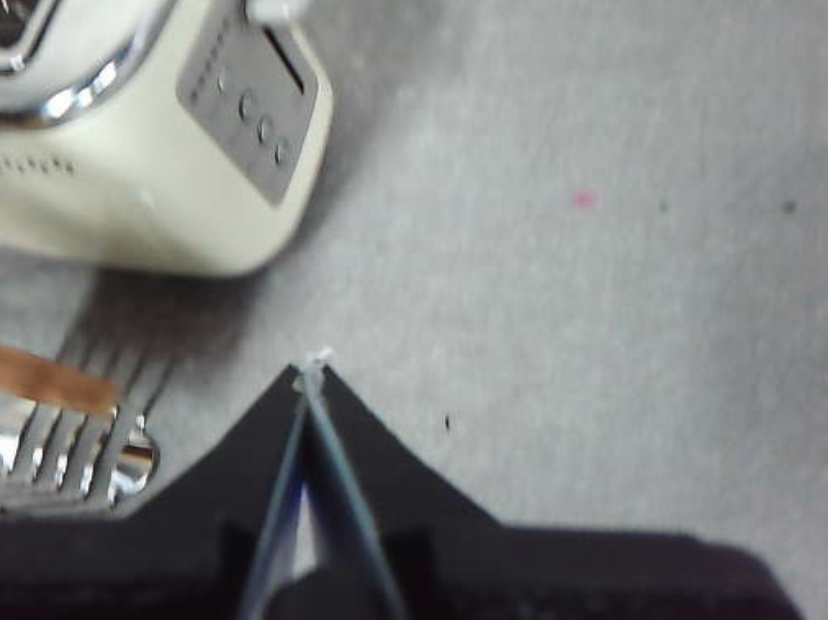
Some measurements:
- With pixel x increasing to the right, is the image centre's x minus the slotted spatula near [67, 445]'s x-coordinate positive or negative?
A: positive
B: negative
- A
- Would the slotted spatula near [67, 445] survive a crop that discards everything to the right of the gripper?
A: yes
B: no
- A
